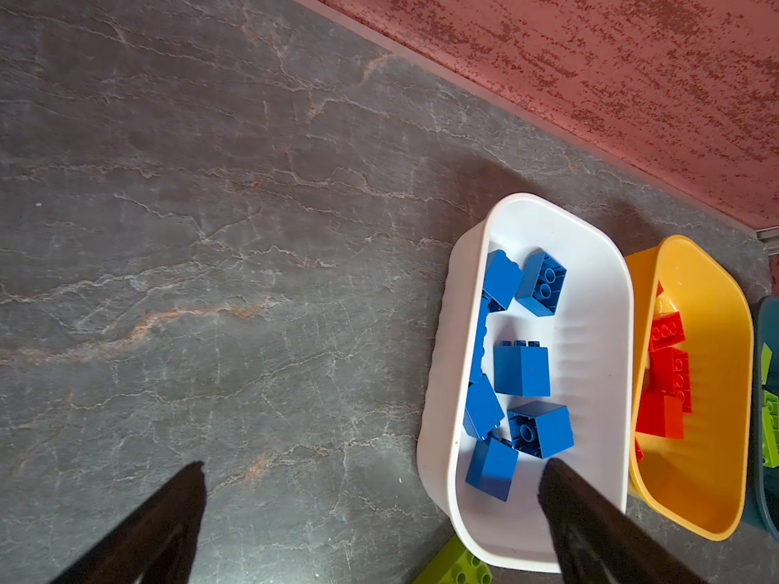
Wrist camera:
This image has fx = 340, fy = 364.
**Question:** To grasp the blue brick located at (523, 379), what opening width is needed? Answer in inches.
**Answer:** Approximately 1.7 inches.

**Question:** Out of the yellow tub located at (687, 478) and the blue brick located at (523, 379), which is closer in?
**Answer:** That would be the blue brick.

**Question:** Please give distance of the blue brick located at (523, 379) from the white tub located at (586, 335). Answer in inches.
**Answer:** I'd say 3.6 inches.

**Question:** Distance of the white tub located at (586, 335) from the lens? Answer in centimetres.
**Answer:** Maybe 31.9 centimetres.

